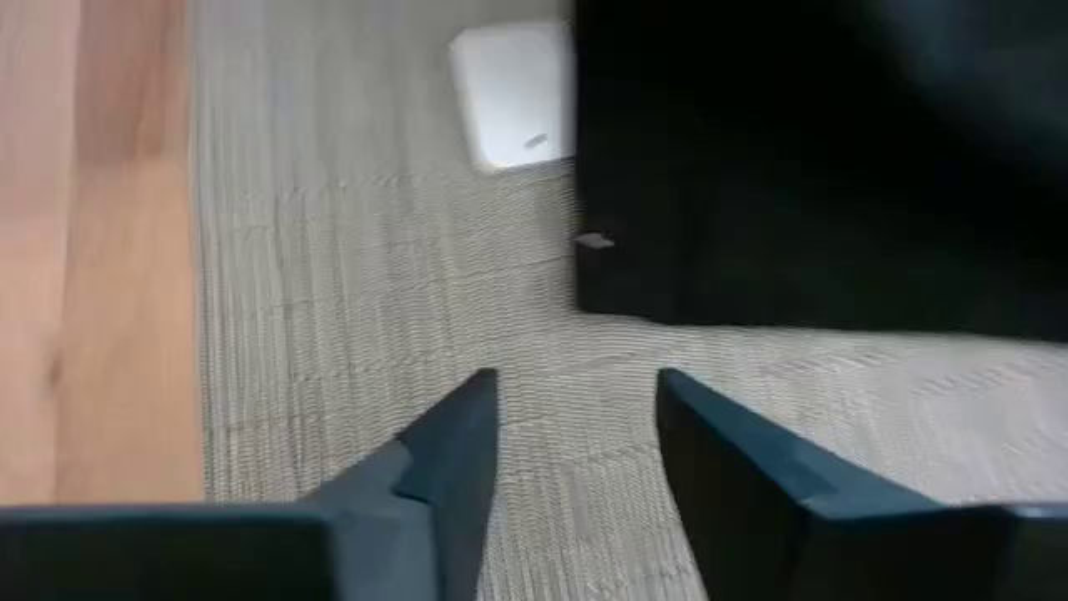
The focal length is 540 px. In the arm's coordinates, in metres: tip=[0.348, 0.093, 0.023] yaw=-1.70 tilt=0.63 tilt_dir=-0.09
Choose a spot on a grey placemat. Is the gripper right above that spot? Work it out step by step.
Grey placemat: at (387, 269)
Going straight down, the gripper lands at: (577, 407)
Error right in the picture ≈ -0.055 m
Error up in the picture ≈ 0.039 m
Picture right, in the arm's axes = (cos(yaw), sin(yaw)) = (cos(-1.70), sin(-1.70)) = (-0.129, -0.992)
Picture up, in the arm's axes = (-sin(yaw), cos(yaw)) = (0.992, -0.129)
Move = error right × picture right + error up × picture up = -0.055 × (-0.129, -0.992) + 0.039 × (0.992, -0.129) = (0.046, 0.050) m
Goal = tip + move = (0.348, 0.093) + (0.046, 0.050) = (0.394, 0.143) m
Distance to move = √(0.046² + 0.050²) = 0.068 m
Lined up (within 0.02 m)? 0.068 ≥ 0.02, so no
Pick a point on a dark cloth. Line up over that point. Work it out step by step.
Dark cloth: at (821, 151)
Going straight down, the gripper lands at: (577, 407)
Error right in the picture ≈ 0.078 m
Error up in the picture ≈ 0.079 m
Picture right, in the arm's axes = (cos(yaw), sin(yaw)) = (cos(-1.70), sin(-1.70)) = (-0.129, -0.992)
Picture up, in the arm's axes = (-sin(yaw), cos(yaw)) = (0.992, -0.129)
Move = error right × picture right + error up × picture up = 0.078 × (-0.129, -0.992) + 0.079 × (0.992, -0.129) = (0.068, -0.088) m
Goal = tip + move = (0.348, 0.093) + (0.068, -0.088) = (0.416, 0.005) m
Distance to move = √(0.068² + (-0.088)²) = 0.111 m
Lined up to begin with (within 0.02 m)? 0.111 ≥ 0.02, so no
